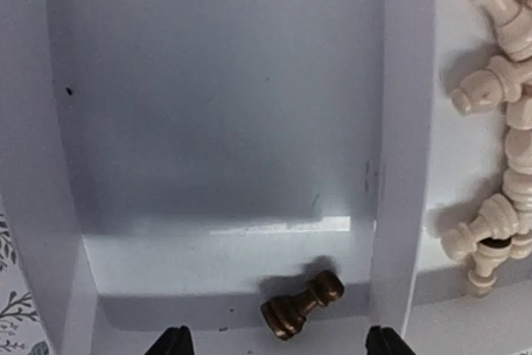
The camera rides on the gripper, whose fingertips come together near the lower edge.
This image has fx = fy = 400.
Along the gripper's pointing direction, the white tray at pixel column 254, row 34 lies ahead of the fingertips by 1.9 in.
